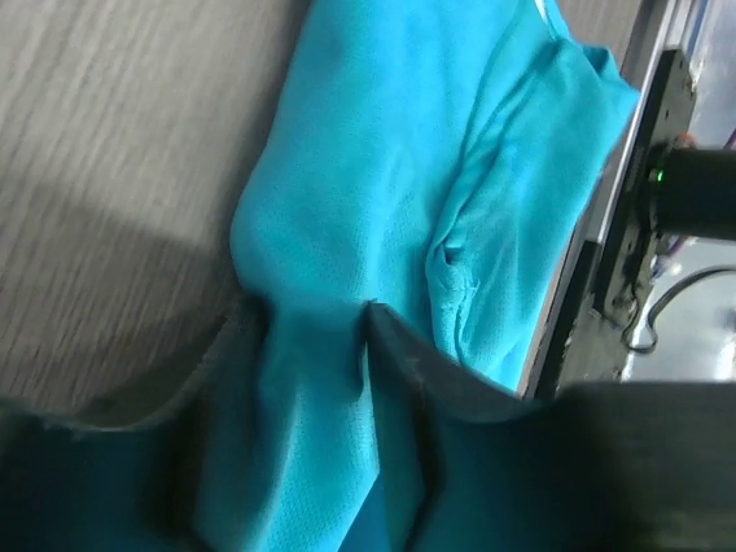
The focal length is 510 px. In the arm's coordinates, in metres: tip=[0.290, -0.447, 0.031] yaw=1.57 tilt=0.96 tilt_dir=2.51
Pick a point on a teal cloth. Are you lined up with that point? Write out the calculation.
Teal cloth: pixel (446, 130)
Going straight down, the gripper lands at: (311, 306)
Error right in the image ≈ 0.056 m
Error up in the image ≈ 0.053 m
Image right, in the arm's axes = (cos(yaw), sin(yaw)) = (cos(1.57), sin(1.57)) = (0.001, 1.000)
Image up, in the arm's axes = (-sin(yaw), cos(yaw)) = (-1.000, 0.001)
Move = error right × image right + error up × image up = 0.056 × (0.001, 1.000) + 0.053 × (-1.000, 0.001) = (-0.053, 0.056) m
New position = tip + move = (0.290, -0.447) + (-0.053, 0.056) = (0.237, -0.391) m
Distance to move = √((-0.053)² + 0.056²) = 0.077 m
Lined up (within 0.02 m)? 0.077 ≥ 0.02, so no
